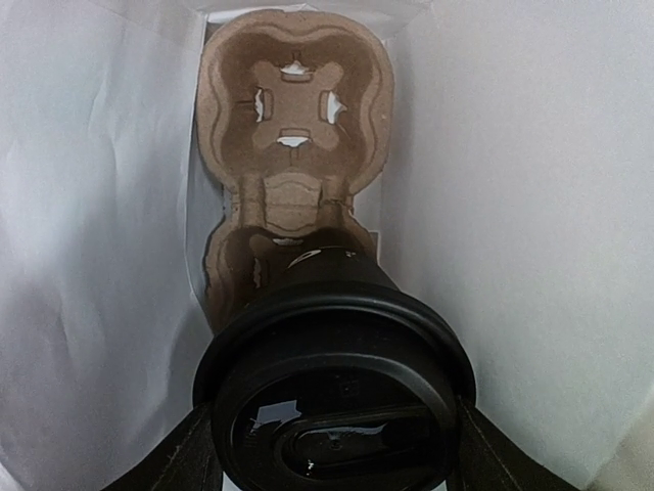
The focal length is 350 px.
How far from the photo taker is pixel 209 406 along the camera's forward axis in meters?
0.089

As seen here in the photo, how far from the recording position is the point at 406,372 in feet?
0.261

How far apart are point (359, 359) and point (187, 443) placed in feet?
0.158

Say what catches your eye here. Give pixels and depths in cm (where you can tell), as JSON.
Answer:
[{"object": "black round lid", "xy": [331, 404], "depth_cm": 8.2}, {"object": "brown moulded-pulp two-hole carrier", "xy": [296, 113]}]

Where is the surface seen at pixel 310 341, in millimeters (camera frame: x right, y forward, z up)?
(-5, 84, -24)

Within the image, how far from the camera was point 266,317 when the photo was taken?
89 millimetres

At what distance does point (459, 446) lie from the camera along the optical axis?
0.267ft

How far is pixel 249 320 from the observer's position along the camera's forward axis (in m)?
0.089

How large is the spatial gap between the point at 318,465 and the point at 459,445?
40mm

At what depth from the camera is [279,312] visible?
0.293 feet

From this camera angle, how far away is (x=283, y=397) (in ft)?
0.267

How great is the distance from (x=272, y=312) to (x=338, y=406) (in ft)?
0.098

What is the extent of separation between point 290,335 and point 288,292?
0.012 m

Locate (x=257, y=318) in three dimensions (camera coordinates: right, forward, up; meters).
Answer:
(-0.019, 0.089, -0.020)

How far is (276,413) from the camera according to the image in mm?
81
